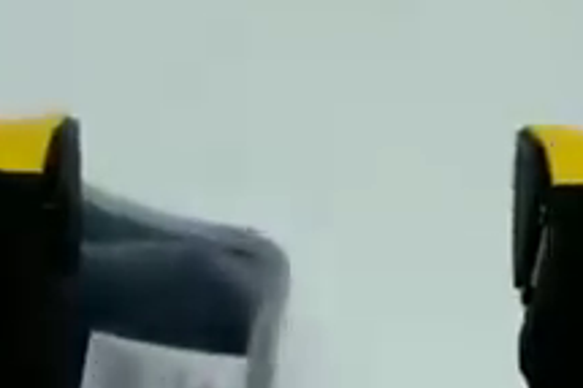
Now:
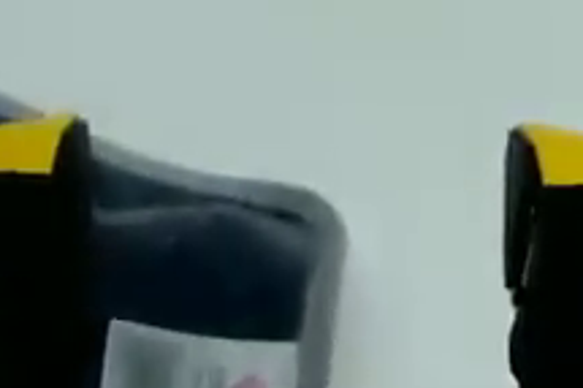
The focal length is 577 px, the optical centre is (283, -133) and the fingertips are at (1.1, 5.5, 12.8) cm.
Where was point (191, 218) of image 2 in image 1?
[157, 250]
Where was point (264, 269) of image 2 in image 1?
[220, 296]
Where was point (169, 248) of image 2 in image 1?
[137, 275]
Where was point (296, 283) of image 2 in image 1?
[248, 308]
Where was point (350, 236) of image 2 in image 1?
[294, 271]
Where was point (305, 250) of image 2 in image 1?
[255, 281]
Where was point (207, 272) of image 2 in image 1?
[171, 296]
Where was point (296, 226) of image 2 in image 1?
[249, 261]
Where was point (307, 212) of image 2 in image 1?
[259, 251]
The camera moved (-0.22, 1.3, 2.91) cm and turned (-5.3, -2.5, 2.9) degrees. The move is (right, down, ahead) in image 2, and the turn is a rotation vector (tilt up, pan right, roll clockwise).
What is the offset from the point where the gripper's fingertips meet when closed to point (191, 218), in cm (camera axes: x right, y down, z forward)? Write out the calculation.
Same point in image 1: (157, 250)
Lens distortion: too large to triangulate
Estimated depth ≈ 15.2 cm
Right of the camera ≈ -2.9 cm
Down from the camera ≈ 10.8 cm
Offset = (right, down, depth) - fingertips = (-2.9, 10.8, 15.2) - (1.1, 5.5, 12.8) = (-4.0, 5.3, 2.4) cm
Between the fingers? no
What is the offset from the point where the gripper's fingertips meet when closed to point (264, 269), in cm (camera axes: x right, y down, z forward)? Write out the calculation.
Same point in image 1: (220, 296)
Lens distortion: too large to triangulate
Estimated depth ≈ 13.7 cm
Right of the camera ≈ -0.6 cm
Down from the camera ≈ 11.6 cm
Offset = (right, down, depth) - fingertips = (-0.6, 11.6, 13.7) - (1.1, 5.5, 12.8) = (-1.7, 6.1, 0.9) cm
Between the fingers? no
